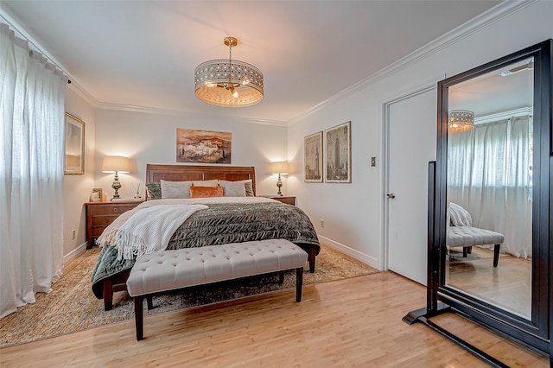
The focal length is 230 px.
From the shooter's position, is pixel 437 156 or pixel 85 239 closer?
pixel 437 156

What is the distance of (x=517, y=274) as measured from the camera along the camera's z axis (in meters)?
1.59

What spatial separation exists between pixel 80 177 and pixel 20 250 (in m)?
1.86

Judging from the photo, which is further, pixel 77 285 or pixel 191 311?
pixel 77 285

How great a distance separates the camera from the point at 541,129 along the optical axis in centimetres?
142

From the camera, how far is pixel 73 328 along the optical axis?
68.8 inches

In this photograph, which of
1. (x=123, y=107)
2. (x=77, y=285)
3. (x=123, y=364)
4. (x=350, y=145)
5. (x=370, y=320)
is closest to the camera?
(x=123, y=364)

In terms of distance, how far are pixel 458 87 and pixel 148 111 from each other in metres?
4.72

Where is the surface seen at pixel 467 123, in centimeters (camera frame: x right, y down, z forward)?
(152, -48, 185)

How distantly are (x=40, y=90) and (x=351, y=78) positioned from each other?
3472mm

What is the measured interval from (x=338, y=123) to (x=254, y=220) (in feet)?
7.31

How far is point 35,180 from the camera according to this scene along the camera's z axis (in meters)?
2.19

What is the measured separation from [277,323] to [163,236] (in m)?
1.28

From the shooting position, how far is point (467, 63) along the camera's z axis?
2.06 meters

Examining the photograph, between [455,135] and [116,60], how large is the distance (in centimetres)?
353

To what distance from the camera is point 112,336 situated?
5.49ft

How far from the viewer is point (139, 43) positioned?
2299 millimetres

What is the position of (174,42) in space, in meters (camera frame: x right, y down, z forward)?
(-1.00, -1.39, 2.28)

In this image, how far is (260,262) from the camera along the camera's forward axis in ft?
6.57

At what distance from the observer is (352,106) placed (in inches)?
136

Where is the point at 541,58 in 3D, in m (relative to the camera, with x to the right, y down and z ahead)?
(1.62, -0.77, 1.41)

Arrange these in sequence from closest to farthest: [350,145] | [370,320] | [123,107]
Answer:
[370,320] < [350,145] < [123,107]

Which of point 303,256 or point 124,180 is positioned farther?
point 124,180
